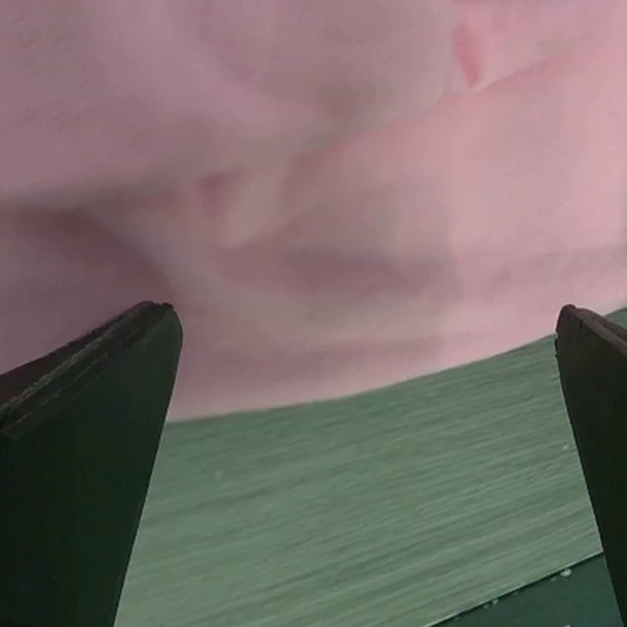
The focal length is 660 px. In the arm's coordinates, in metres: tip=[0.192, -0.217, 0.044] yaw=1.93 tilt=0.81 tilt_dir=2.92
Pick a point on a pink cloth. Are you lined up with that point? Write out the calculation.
Pink cloth: pixel (373, 102)
Spot straight below the gripper: (308, 290)
Error right in the image ≈ 0.018 m
Error up in the image ≈ 0.049 m
Image right, in the arm's axes = (cos(yaw), sin(yaw)) = (cos(1.93), sin(1.93)) = (-0.352, 0.936)
Image up, in the arm's axes = (-sin(yaw), cos(yaw)) = (-0.936, -0.352)
Move = error right · image right + error up · image up = 0.018 · (-0.352, 0.936) + 0.049 · (-0.936, -0.352) = (-0.052, 0.000) m
Target = tip + move = (0.192, -0.217) + (-0.052, 0.000) = (0.140, -0.217) m
Distance to move = √((-0.052)² + 0.000²) = 0.052 m
Lined up (within 0.02 m)? 0.052 ≥ 0.02, so no
